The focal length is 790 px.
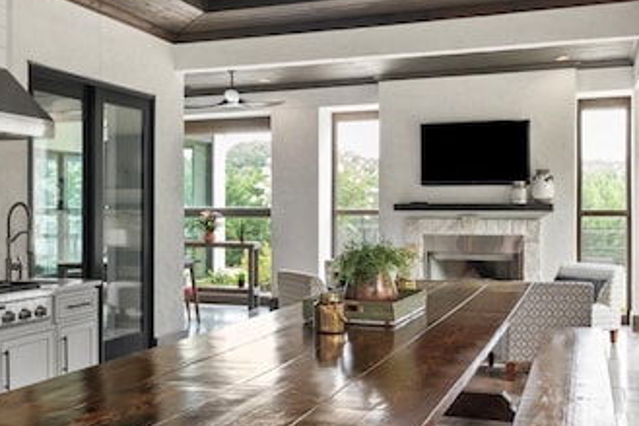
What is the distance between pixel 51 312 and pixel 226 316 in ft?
17.6

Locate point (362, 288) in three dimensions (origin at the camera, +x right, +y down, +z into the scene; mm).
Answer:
(156, 285, 2976)

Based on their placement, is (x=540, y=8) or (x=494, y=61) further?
(x=494, y=61)

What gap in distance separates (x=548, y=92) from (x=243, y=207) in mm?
4431

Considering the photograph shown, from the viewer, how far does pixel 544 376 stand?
11.6 ft

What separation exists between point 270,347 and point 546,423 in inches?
39.6

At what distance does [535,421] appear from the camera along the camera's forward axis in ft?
9.22

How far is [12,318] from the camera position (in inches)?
156

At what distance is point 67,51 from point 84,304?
1.92 m

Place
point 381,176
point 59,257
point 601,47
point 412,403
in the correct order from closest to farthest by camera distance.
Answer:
point 412,403, point 59,257, point 601,47, point 381,176

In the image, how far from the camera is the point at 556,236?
8661 mm

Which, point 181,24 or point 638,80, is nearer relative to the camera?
point 181,24

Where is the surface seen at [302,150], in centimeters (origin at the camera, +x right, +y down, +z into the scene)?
(-24, -80, 1021)

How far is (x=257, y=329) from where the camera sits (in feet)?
9.44

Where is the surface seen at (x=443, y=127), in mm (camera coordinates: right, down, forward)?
(1354, -941, 8899)

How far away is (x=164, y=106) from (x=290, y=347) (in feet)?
15.5

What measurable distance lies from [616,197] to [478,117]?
1777mm

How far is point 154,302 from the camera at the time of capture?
6685 millimetres

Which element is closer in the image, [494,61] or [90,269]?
[90,269]

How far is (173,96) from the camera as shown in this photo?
704cm

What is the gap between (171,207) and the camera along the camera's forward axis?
697cm

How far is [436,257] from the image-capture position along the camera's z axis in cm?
910

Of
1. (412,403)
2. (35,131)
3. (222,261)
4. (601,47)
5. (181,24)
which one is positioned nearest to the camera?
(412,403)
